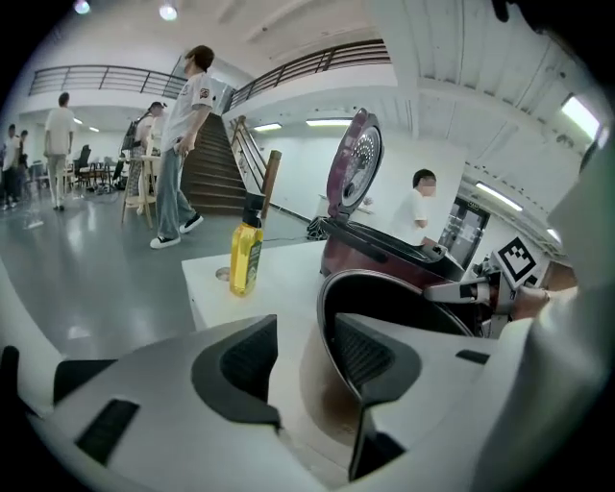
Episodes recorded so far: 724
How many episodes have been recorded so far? So far, 724 episodes have been recorded.
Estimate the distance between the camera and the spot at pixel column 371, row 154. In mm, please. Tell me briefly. Approximately 387 millimetres.
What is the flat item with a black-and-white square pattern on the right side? A square visual marker
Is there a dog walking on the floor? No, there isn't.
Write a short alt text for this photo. A wide-angle view from a gripper over a white table with a pot and an open appliance, while people move about a large indoor space.
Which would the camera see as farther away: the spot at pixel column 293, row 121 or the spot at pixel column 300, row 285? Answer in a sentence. That would be the spot at pixel column 293, row 121.
